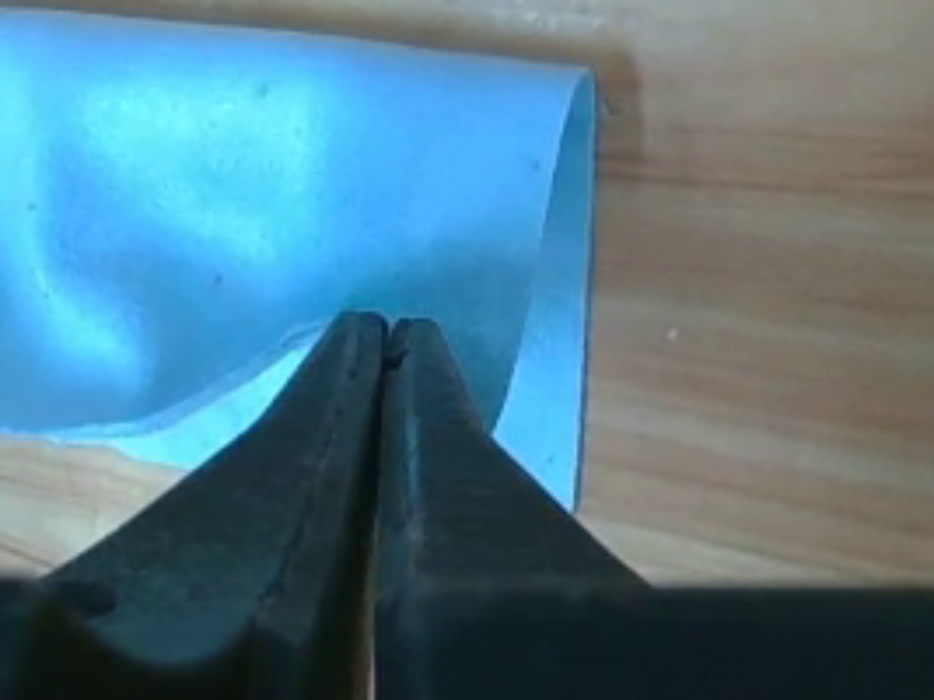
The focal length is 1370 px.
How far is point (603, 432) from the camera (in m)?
0.172
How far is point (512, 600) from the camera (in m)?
0.033
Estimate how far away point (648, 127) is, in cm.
15.6
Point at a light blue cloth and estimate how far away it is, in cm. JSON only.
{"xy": [61, 225], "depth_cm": 17.8}
